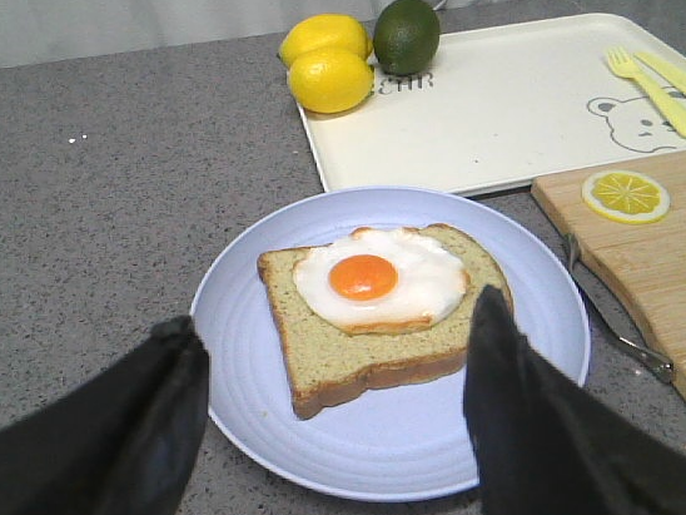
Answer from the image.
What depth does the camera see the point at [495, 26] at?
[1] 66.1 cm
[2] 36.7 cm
1
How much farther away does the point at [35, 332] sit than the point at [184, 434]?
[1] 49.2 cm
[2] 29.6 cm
2
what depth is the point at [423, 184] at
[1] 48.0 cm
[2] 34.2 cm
1
